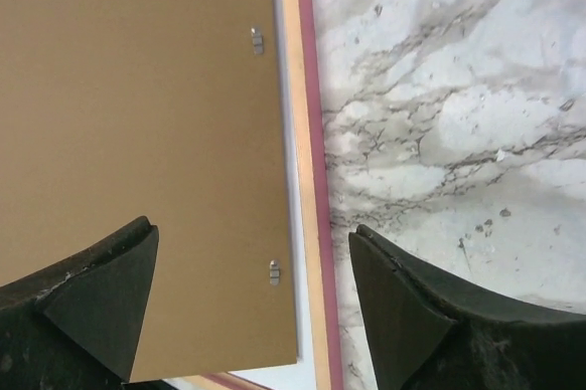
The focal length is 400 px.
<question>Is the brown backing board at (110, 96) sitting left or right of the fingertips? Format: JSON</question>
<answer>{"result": "left"}</answer>
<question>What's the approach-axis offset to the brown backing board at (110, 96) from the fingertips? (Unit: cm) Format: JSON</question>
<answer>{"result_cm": 18.1}</answer>
